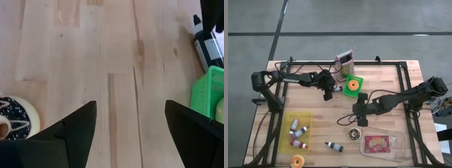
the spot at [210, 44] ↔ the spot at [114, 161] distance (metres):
0.245
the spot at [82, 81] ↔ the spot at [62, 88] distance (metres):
0.031
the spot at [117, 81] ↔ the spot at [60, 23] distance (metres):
0.136
